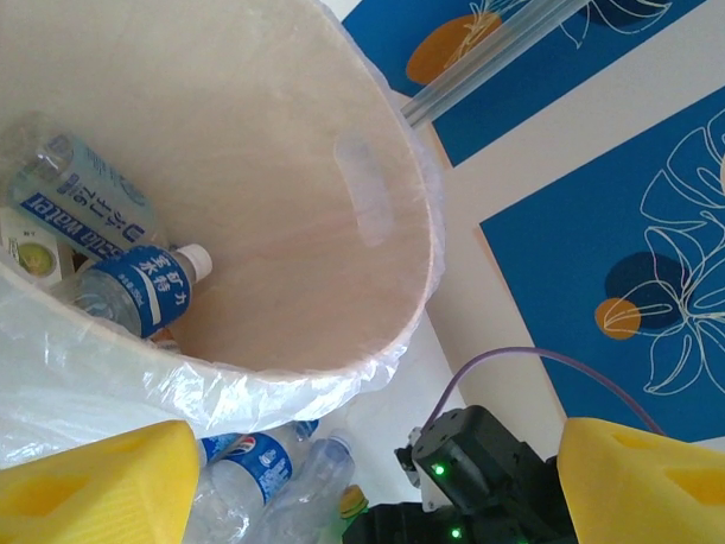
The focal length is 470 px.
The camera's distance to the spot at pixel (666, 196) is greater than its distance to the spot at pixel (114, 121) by 286 mm.
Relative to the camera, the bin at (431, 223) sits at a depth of 277 mm.
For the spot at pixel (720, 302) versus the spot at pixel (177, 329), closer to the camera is the spot at pixel (177, 329).
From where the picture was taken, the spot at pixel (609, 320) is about 682 mm away.
